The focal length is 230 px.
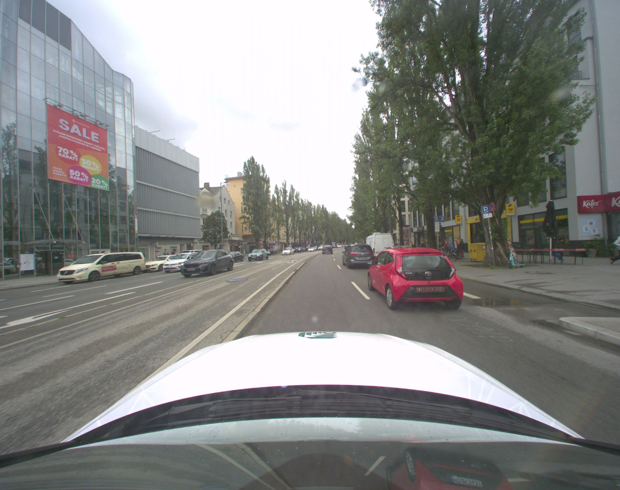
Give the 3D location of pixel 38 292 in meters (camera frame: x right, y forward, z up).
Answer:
(-12.75, 10.74, -2.25)

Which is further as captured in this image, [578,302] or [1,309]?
[1,309]

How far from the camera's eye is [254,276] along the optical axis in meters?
11.1

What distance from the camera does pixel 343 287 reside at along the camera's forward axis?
836 cm

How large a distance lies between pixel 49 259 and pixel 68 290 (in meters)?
20.5

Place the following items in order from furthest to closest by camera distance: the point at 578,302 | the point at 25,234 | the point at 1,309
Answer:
the point at 25,234 → the point at 1,309 → the point at 578,302

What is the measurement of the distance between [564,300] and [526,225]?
20423 mm

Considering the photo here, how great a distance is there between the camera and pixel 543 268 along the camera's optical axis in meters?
11.1

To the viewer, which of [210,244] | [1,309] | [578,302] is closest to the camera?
[578,302]

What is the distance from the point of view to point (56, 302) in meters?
7.77

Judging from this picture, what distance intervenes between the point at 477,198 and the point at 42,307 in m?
20.8

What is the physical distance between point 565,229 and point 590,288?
15.7m

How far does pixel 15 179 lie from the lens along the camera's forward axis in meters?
19.0

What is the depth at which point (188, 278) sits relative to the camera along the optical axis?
13.0 m

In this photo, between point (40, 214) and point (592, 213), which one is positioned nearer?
point (592, 213)

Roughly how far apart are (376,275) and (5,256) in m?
28.3

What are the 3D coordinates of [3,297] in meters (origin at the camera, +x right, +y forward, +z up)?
(-13.28, 9.90, -2.26)

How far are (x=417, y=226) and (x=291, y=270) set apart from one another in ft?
116

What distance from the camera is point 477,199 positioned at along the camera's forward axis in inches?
582

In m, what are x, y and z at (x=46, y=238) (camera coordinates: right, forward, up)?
(-27.24, 23.62, 0.55)

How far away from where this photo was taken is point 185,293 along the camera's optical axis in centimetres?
745

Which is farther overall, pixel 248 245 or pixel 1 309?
pixel 248 245

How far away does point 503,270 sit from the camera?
11140mm
